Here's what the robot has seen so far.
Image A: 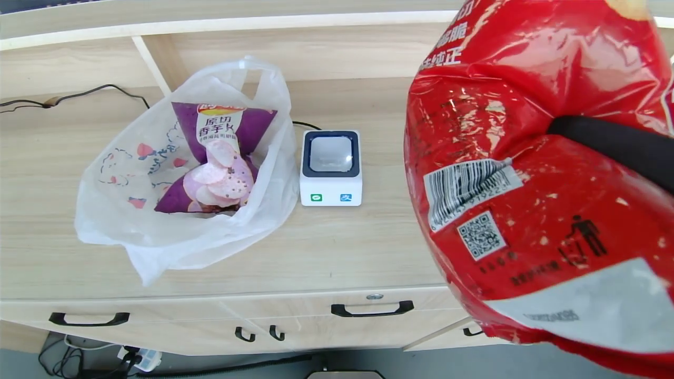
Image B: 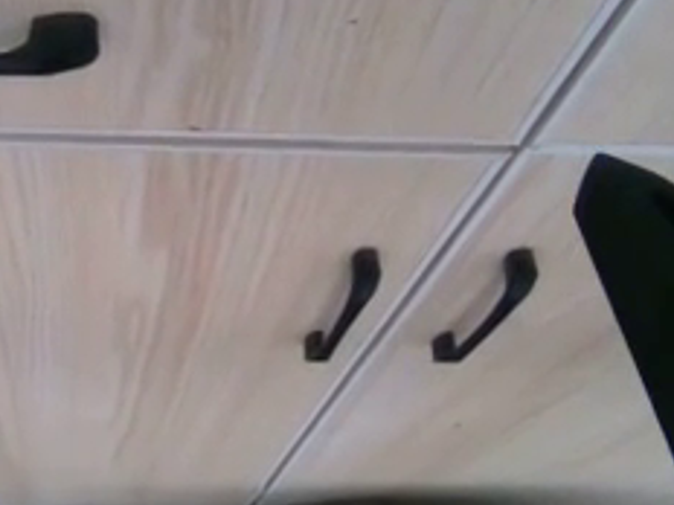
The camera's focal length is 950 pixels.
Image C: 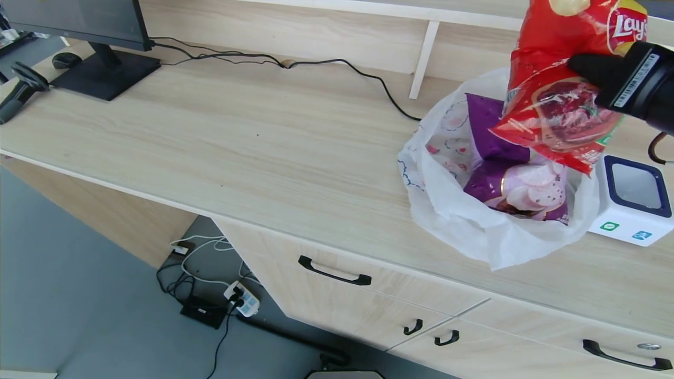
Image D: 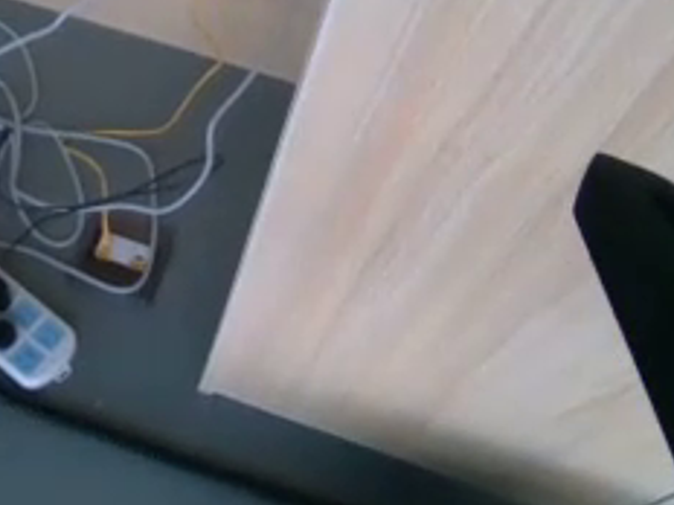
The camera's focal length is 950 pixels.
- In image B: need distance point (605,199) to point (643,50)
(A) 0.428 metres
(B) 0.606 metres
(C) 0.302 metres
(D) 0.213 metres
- D
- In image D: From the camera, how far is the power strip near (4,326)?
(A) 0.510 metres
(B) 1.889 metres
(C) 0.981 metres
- C
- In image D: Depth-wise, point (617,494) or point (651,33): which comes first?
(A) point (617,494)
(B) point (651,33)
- B
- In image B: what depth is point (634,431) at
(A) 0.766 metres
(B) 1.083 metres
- A
